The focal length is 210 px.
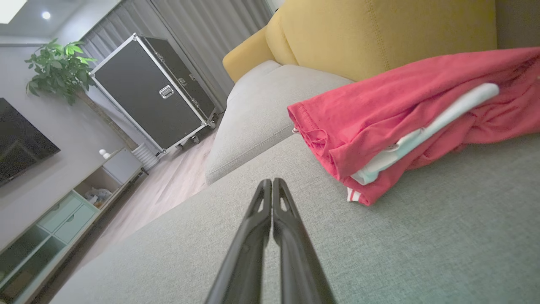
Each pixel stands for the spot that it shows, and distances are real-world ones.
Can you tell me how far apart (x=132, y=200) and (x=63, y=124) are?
133.7 cm

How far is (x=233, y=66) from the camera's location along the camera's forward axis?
2558 millimetres

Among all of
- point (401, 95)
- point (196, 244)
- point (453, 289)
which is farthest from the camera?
point (196, 244)

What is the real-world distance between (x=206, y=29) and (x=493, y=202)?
370.6 cm

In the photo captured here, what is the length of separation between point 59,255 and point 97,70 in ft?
6.127

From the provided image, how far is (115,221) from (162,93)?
146.5 cm

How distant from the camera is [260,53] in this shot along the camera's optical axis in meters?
2.470

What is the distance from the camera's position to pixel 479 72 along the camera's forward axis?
163mm

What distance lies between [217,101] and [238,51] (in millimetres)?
1166

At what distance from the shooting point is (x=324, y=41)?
72.4cm

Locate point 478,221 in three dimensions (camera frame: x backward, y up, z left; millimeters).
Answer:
(-139, -37, -145)

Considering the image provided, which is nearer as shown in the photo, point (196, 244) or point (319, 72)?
point (196, 244)

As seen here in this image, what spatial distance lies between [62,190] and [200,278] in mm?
2824

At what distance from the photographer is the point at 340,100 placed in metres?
0.228

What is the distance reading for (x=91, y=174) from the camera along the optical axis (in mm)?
2323

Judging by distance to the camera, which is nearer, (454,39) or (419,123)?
(419,123)

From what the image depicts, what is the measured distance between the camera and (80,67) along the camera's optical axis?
8.133ft

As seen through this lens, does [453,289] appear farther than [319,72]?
No

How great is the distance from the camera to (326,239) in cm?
19.0

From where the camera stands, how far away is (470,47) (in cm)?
46.7

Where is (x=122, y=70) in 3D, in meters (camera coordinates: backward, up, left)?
(-2.210, 1.066, 1.601)

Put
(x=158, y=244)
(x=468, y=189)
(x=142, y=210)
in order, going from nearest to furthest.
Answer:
(x=468, y=189) → (x=158, y=244) → (x=142, y=210)

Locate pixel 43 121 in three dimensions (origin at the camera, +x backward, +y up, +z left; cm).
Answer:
(-225.4, 53.8, 259.2)
